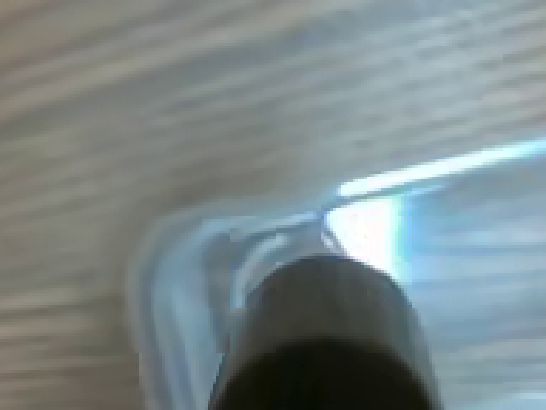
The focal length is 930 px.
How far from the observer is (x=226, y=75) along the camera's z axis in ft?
1.07

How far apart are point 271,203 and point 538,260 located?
97mm

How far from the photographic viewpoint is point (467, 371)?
0.33 m

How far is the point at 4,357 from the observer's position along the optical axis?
32.7 cm

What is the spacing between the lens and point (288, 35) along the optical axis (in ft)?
1.07

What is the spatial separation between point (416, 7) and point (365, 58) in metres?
0.03

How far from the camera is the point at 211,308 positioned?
0.33 m

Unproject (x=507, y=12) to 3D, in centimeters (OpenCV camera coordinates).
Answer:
(8.1, -6.5, 32.4)

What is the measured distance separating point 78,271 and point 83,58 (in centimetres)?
7.3

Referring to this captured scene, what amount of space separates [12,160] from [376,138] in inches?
4.93

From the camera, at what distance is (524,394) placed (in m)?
0.33

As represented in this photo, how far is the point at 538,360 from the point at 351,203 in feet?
0.29

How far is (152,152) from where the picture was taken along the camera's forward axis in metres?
0.33

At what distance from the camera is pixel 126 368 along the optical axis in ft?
1.07

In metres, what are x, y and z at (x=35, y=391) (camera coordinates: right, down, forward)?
(-0.084, 0.066, 0.327)

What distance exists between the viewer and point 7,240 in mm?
327

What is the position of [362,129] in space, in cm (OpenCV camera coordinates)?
(3.1, -2.5, 32.5)

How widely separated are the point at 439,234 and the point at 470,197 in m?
0.02
